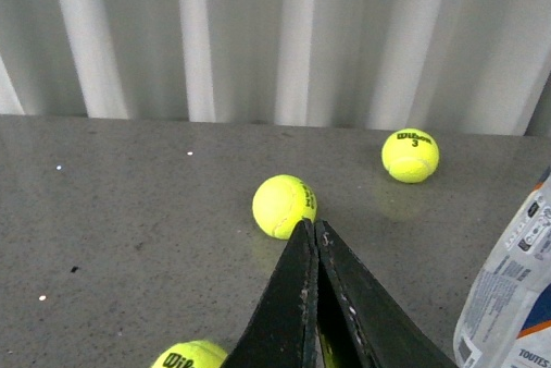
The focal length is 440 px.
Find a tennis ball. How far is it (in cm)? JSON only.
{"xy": [283, 199], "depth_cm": 43.6}
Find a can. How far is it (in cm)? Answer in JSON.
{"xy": [534, 329], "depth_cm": 27.2}
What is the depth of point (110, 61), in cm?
59.9
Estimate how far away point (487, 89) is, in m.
0.64
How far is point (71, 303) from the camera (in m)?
0.39
